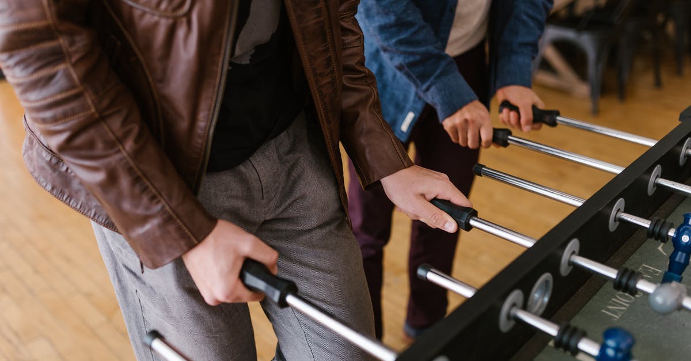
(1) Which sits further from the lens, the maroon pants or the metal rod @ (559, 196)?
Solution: The maroon pants.
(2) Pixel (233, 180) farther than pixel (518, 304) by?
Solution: 19cm.
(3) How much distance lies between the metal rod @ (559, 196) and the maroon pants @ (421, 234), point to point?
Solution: 74cm.
